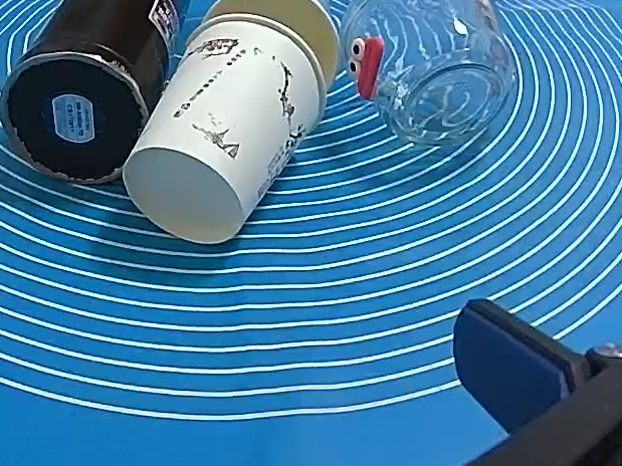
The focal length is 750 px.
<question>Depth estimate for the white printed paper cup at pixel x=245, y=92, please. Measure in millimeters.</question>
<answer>about 294 millimeters</answer>
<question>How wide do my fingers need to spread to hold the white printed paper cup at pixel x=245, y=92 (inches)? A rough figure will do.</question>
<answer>about 2 inches</answer>
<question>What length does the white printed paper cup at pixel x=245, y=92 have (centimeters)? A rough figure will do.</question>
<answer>about 10 centimeters</answer>
